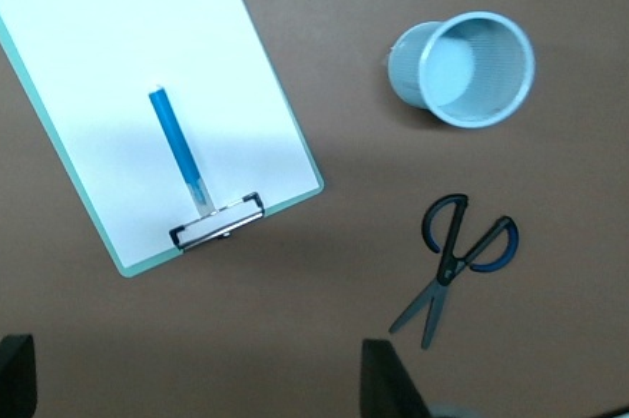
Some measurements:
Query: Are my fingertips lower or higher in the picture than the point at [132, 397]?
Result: The fingertips are higher in the picture.
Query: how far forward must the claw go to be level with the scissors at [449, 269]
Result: Ignoring sideways offset, the scissors at [449, 269] is ahead of the fingertips along the approach axis by 37.4cm.
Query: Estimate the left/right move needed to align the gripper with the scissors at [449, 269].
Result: To line the gripper up with the scissors at [449, 269], it needs to move 22.2cm to the right.
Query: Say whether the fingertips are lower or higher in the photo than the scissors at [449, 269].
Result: The fingertips are lower in the photo.
